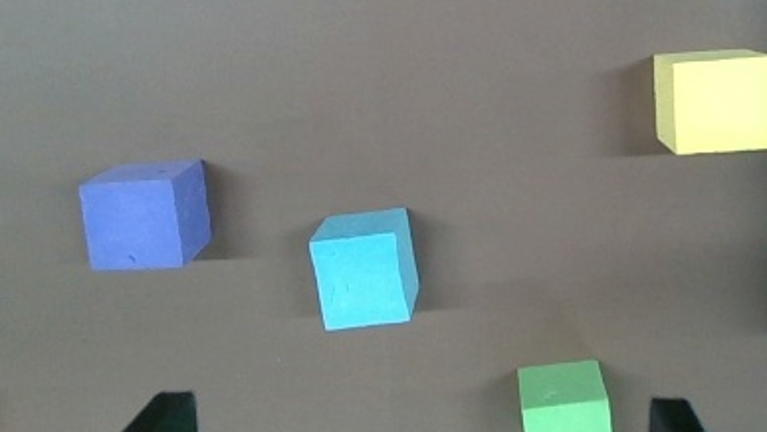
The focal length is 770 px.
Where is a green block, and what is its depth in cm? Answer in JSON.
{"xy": [565, 411], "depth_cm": 52.3}
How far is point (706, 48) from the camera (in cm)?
53.5
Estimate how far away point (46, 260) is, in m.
0.565
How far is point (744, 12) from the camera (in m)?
0.529
